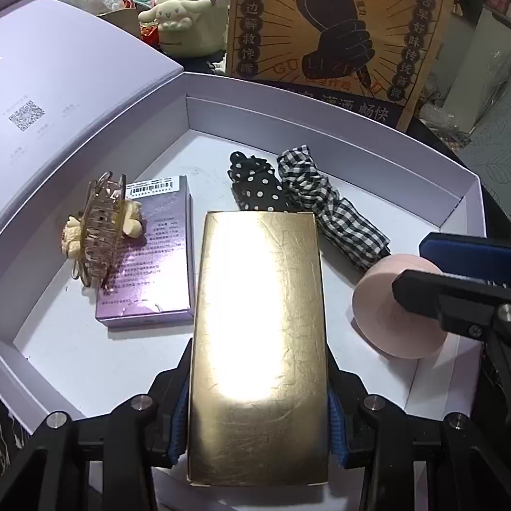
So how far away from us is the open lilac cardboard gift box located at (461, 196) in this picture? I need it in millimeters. 155 mm
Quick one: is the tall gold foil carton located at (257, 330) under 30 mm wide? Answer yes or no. no
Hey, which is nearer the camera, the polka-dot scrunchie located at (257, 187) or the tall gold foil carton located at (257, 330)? the tall gold foil carton
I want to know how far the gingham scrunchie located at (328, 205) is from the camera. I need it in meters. 0.148 m
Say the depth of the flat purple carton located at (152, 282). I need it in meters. 0.140 m
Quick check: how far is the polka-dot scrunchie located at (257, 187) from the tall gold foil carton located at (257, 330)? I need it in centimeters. 9.3 cm
